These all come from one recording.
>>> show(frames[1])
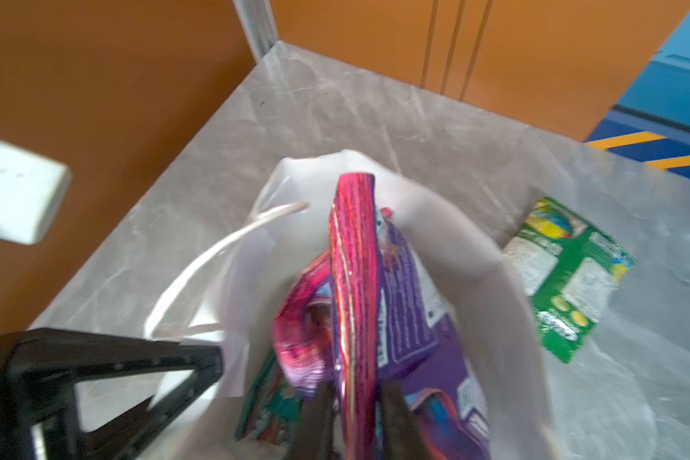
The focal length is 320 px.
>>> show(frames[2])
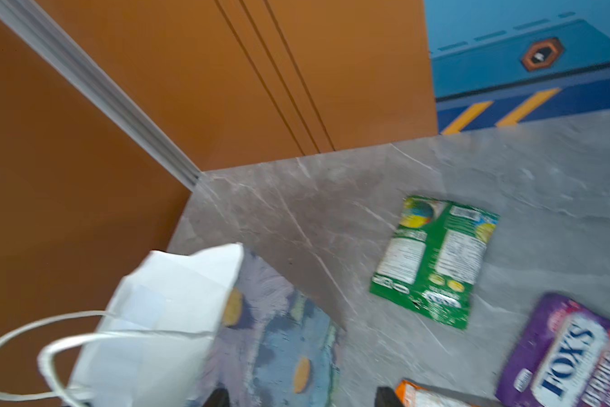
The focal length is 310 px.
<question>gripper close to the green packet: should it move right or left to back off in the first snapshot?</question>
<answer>left</answer>
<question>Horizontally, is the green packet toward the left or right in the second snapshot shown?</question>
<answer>right</answer>
